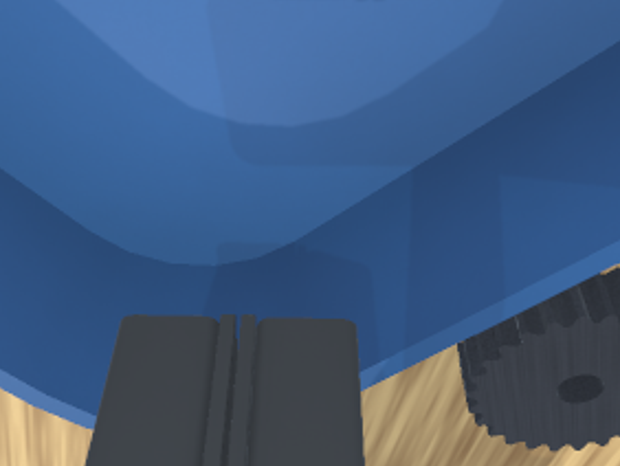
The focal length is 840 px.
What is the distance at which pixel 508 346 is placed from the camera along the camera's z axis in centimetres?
17.9

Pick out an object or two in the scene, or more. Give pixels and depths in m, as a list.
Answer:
- gear (570, 341): 0.178 m

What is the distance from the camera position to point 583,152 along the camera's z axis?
131mm

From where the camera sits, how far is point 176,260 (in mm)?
175

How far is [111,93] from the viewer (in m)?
0.15

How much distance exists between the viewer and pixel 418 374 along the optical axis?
209 mm

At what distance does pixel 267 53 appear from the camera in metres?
0.14
